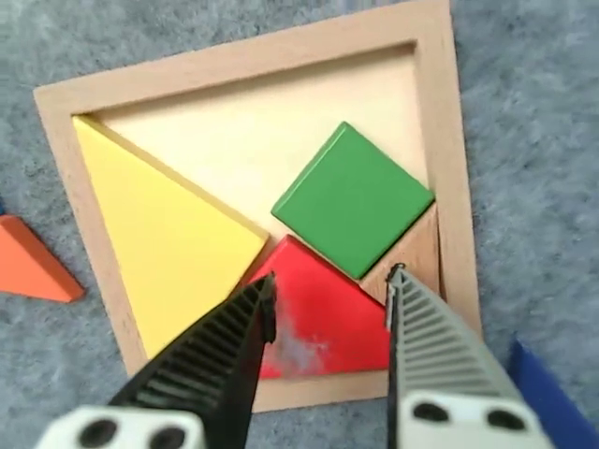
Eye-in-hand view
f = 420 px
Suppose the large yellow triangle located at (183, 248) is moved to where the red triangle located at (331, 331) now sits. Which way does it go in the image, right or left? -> Right
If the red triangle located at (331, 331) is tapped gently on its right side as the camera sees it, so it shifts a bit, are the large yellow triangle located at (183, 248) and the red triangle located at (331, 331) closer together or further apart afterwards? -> Closer together
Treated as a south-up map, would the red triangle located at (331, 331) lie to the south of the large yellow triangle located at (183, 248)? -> No
